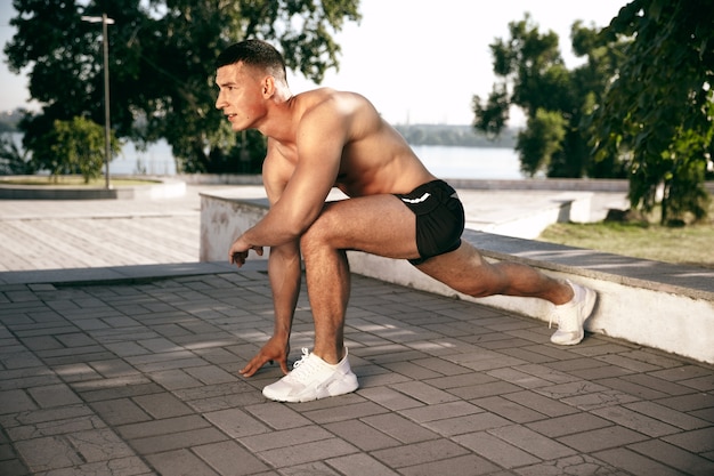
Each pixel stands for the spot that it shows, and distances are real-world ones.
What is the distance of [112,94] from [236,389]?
29.0 m

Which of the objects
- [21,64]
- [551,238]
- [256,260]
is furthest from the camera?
[21,64]

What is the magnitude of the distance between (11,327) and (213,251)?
4.37 m

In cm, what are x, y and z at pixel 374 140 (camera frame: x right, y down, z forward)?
(8, -42, 369)

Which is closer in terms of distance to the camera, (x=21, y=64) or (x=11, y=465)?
(x=11, y=465)

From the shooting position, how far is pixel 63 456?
2879mm

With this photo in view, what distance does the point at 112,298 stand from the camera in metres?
5.84

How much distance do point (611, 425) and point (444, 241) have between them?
103 cm

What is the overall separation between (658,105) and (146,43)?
995 inches

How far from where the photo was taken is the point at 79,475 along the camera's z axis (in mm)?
2711

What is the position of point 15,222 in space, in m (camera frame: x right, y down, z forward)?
(-6.30, -0.29, 15.73)

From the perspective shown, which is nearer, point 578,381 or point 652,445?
point 652,445

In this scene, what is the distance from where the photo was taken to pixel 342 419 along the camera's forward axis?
335 cm

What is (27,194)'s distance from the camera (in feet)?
71.3

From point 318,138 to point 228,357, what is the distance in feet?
4.67

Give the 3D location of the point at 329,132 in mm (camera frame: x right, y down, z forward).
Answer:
(-113, -423, 3438)

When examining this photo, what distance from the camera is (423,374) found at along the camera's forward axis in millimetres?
4008

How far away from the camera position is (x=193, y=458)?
2887 mm

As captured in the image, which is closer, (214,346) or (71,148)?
(214,346)

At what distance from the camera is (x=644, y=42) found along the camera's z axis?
650 cm

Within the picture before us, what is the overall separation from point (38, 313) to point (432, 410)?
9.64 ft

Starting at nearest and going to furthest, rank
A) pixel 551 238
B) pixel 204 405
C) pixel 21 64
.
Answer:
pixel 204 405
pixel 551 238
pixel 21 64

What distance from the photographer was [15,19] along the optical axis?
1166 inches
